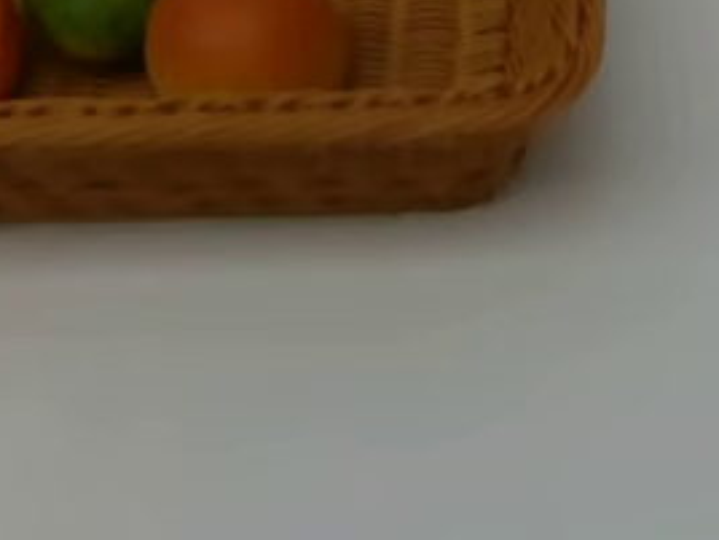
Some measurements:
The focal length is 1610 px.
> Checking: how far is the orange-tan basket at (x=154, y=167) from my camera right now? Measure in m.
Maybe 0.516 m.
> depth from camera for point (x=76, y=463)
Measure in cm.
I'd say 48.6 cm.
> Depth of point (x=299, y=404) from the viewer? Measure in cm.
Maybe 49.2 cm.
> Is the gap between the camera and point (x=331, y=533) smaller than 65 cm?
Yes
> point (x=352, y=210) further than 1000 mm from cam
No
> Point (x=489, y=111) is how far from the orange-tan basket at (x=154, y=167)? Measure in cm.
10.9 cm or so.
